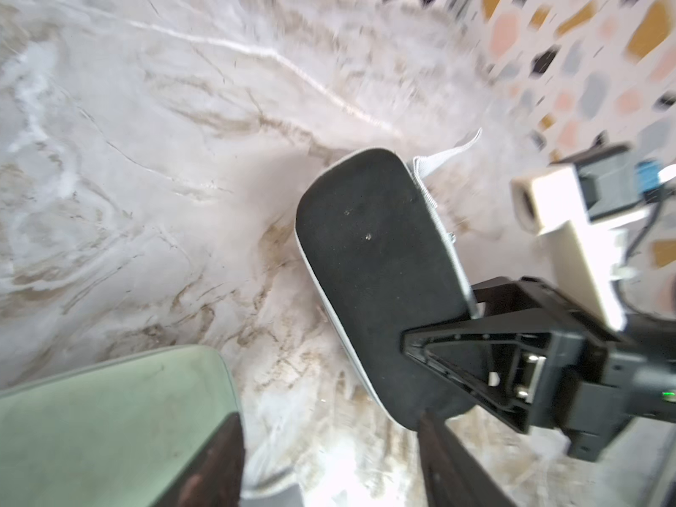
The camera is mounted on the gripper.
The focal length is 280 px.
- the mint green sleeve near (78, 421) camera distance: 13.5 cm.
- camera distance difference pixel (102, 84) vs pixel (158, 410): 10.0 cm.
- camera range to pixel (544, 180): 15.0 cm.
